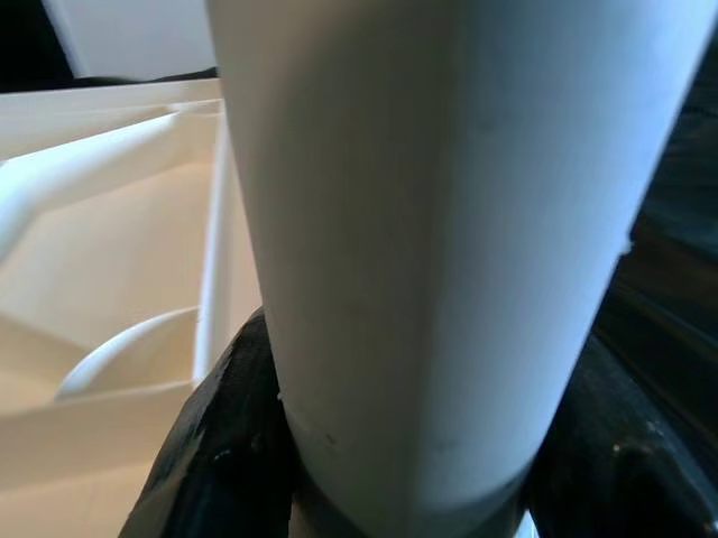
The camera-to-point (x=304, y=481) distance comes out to 64 millimeters.
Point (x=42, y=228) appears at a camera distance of 253 millimeters.
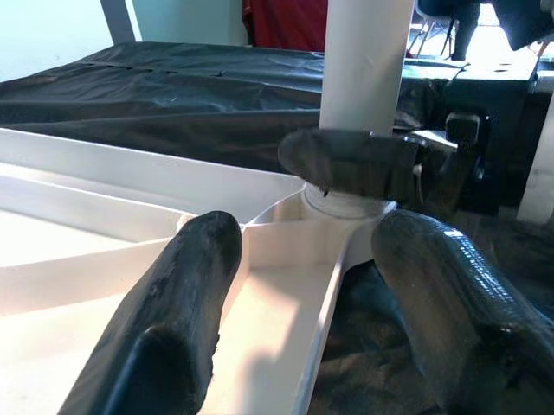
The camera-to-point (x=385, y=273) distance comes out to 93 millimeters.
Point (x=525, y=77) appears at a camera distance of 115 millimeters.
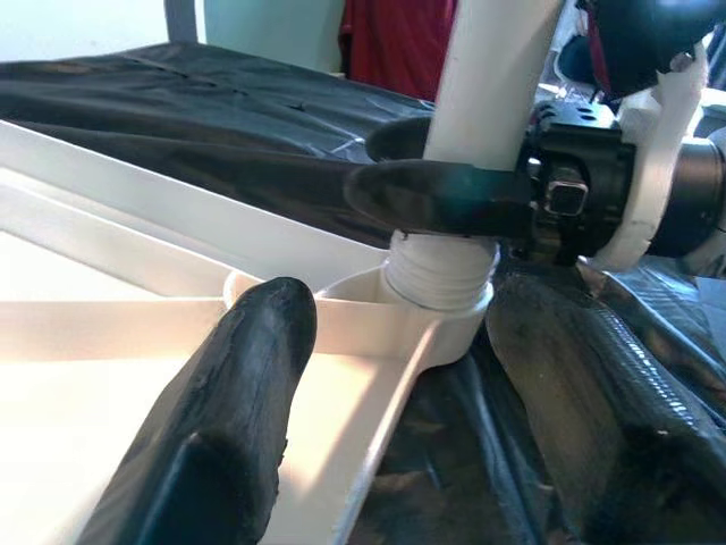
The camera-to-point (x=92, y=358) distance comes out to 166 millimeters.
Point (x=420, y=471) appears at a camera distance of 156 millimeters.
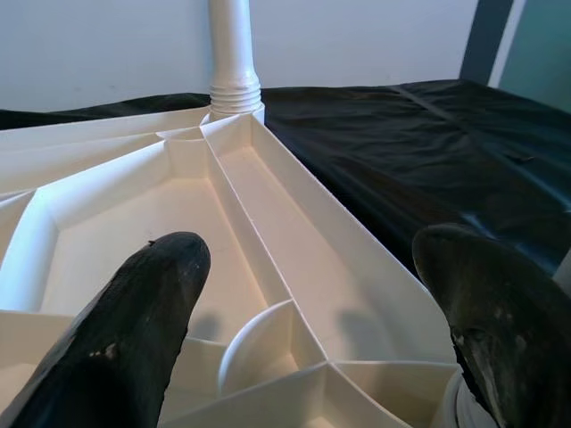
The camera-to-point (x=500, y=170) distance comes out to 334 millimeters.
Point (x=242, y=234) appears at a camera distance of 205 millimeters.
